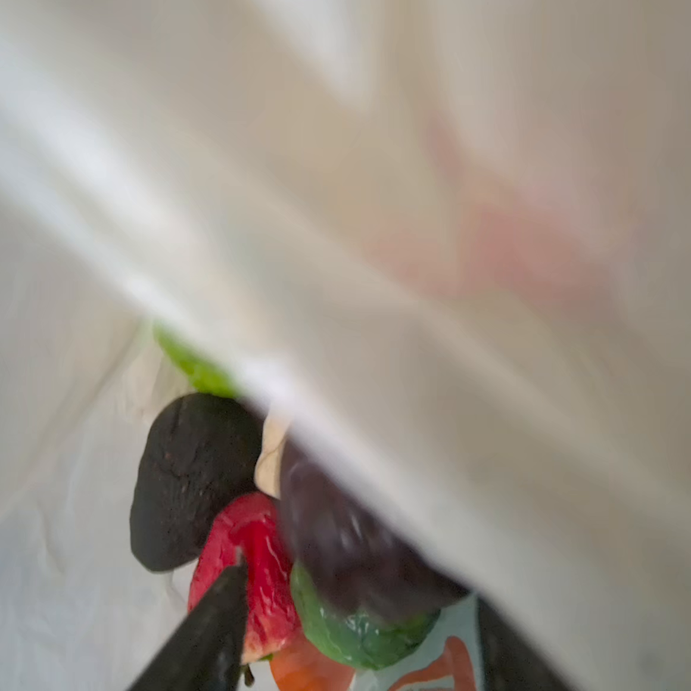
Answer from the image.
measured fingertip distance to the dark green oval fruit at (203, 441) (m): 0.13
